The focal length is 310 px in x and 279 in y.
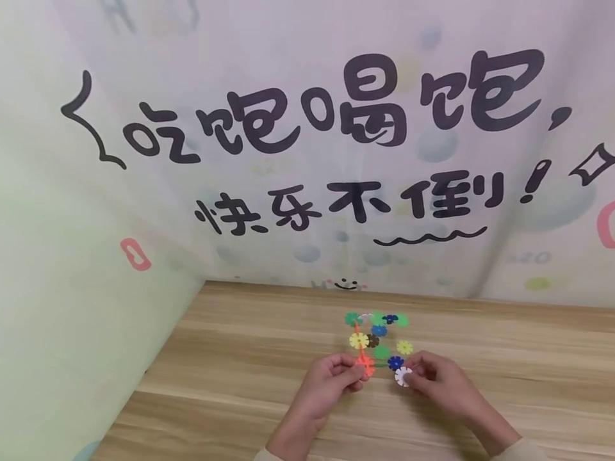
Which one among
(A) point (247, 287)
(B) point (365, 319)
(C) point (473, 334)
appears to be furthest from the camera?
(A) point (247, 287)

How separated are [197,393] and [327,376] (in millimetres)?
289

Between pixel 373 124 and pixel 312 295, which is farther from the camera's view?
pixel 312 295

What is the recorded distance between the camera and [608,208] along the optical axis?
485 mm

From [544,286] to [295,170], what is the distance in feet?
1.907

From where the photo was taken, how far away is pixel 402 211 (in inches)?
21.05

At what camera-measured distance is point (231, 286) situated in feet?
2.704

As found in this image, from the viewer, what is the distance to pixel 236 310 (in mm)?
737

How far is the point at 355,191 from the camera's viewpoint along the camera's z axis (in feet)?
1.726

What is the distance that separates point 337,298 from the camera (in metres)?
0.738

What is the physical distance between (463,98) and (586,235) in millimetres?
388

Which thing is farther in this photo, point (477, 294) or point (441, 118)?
point (477, 294)

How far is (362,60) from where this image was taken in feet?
1.277

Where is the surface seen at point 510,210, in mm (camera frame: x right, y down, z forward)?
(342, -38, 500)

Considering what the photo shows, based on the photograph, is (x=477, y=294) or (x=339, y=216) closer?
(x=339, y=216)

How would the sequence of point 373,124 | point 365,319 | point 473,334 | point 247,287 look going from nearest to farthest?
point 373,124 < point 365,319 < point 473,334 < point 247,287

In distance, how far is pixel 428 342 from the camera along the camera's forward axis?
2.010 feet

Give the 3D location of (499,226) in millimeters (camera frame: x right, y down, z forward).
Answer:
(343, -8, 529)

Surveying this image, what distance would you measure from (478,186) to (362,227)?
0.211 m

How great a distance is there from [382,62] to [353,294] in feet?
1.782

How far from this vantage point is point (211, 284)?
84.3 centimetres

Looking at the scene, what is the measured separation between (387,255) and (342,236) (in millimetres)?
106

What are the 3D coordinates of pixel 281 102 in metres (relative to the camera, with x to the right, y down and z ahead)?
(-0.037, -0.204, 0.443)
